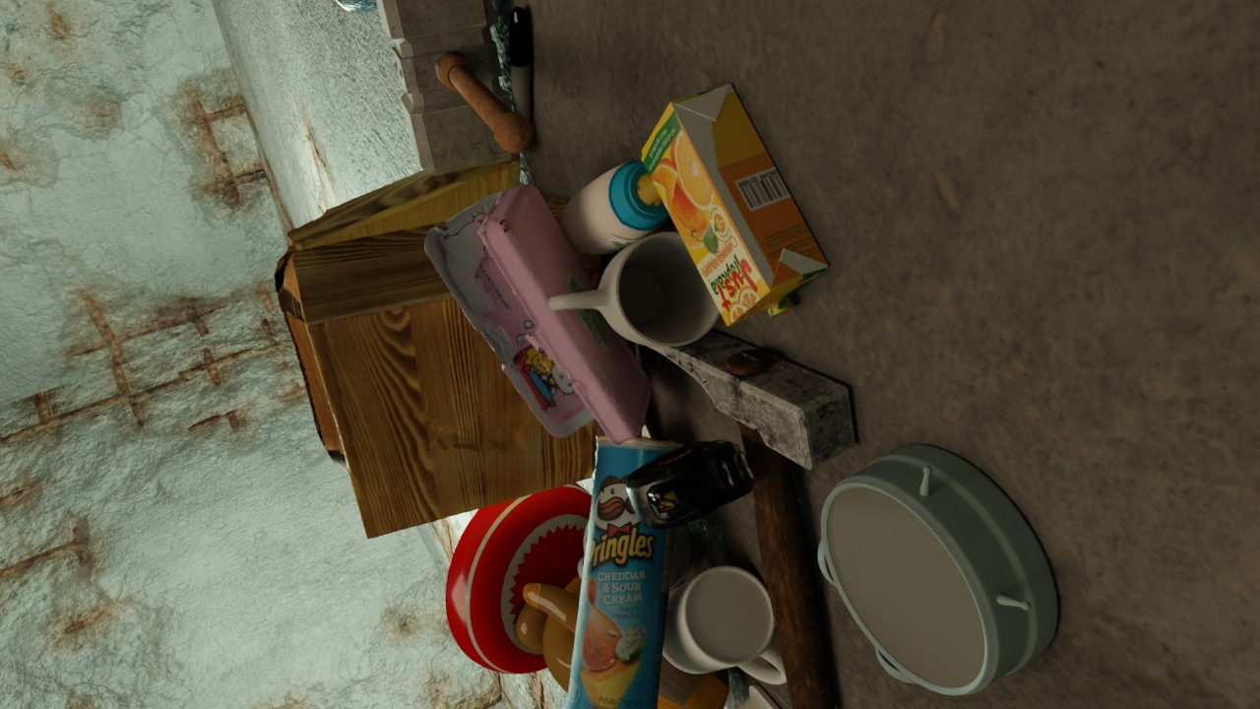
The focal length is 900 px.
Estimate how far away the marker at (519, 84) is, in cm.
73.7
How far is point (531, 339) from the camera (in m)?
0.625
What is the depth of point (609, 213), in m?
0.580
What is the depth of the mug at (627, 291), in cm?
59.7
